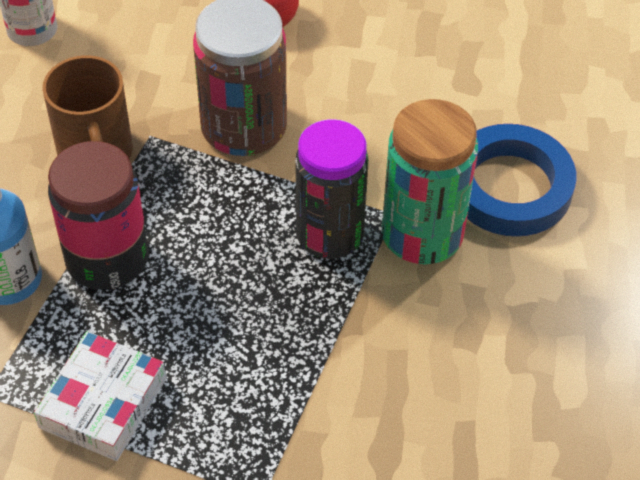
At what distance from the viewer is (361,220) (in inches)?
46.53

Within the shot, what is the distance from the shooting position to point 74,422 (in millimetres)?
1077

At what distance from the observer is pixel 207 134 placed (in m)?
1.27

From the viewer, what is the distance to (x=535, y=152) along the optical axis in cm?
126.7

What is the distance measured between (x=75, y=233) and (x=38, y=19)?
318mm

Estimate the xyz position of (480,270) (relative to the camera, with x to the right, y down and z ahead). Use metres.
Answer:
(0.143, 0.027, 1.205)

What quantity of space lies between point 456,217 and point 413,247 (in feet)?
0.16

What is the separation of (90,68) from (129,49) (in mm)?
126

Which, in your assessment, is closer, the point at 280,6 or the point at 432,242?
the point at 432,242

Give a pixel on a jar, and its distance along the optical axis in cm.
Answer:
(241,76), 118.6 cm

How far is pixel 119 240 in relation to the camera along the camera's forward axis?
113.2 cm

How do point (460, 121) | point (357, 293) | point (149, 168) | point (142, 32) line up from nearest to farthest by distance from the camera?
point (460, 121), point (357, 293), point (149, 168), point (142, 32)

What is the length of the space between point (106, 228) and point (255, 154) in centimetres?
21.8

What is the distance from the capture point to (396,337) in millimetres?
1162

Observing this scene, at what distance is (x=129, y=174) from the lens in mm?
1106

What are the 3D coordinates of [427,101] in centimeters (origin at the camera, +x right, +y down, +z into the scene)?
(9.0, -11.6, 112.6)

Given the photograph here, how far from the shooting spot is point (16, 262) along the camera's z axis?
113.8cm

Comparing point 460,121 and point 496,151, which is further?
point 496,151
